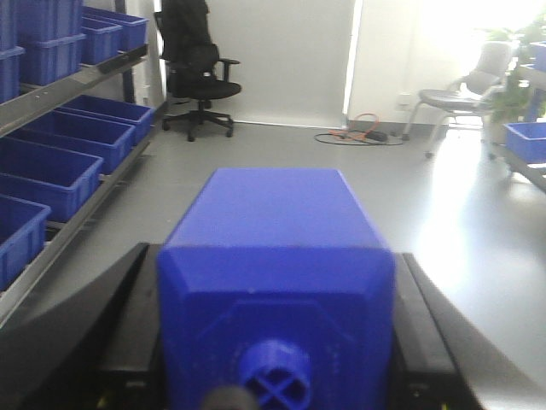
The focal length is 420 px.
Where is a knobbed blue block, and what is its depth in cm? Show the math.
Location: (277, 299)
Endpoints: (159, 289), (394, 289)
Size in pixels = 394 - 159 = 235 px
Real size ~ 4.3 cm
Depth = focal length * real size / size in pixels = 420 * 4.3 / 235 = 7.7 cm
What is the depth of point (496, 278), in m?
1.787
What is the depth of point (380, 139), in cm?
341.7
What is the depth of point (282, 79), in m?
3.568
